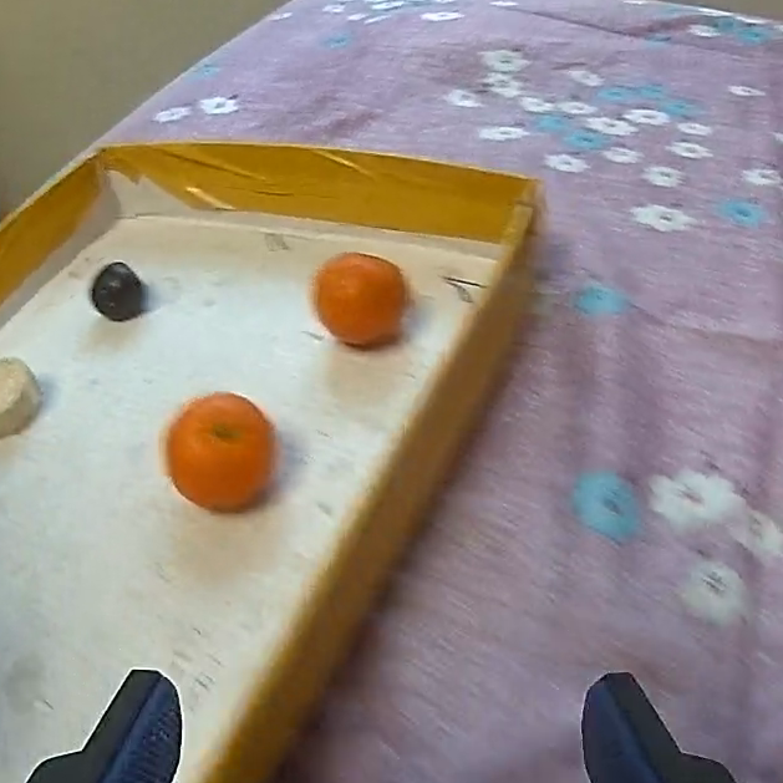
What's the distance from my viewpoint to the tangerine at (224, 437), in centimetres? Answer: 22.7
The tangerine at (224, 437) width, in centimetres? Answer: 3.5
